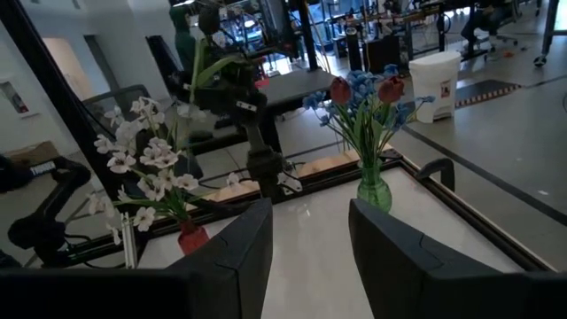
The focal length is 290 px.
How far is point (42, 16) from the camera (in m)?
4.411
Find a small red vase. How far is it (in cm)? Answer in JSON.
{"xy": [191, 235], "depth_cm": 58.9}
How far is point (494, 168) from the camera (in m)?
2.083
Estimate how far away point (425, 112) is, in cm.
305.7
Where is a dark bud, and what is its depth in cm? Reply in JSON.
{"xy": [208, 18], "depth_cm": 54.7}
